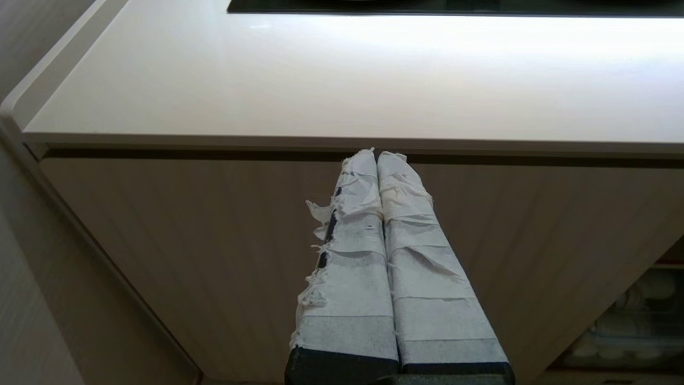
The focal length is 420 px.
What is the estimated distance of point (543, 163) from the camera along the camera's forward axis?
1.525 ft

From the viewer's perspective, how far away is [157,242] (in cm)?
60.9

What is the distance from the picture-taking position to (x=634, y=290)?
1003 mm

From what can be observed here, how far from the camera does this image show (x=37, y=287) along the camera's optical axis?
57.9 cm

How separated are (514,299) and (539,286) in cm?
5.5

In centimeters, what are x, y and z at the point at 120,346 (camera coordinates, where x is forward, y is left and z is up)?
(78.5, 41.2, -28.7)

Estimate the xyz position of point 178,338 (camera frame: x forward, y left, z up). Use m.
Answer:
(0.898, 0.346, -0.310)

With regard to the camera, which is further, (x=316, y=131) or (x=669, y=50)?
(x=669, y=50)

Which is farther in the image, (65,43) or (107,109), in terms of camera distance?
(65,43)

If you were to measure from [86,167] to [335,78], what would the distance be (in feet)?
1.01

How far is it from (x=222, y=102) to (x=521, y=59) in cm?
37.5

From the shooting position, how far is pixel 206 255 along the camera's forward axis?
2.061 ft

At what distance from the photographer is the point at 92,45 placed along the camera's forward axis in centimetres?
56.7

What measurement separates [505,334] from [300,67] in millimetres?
632

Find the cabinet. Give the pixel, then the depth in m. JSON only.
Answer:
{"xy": [236, 259], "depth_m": 0.635}

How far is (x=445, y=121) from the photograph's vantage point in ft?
1.51

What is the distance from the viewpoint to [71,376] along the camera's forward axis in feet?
2.16

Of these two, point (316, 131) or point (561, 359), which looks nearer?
point (316, 131)
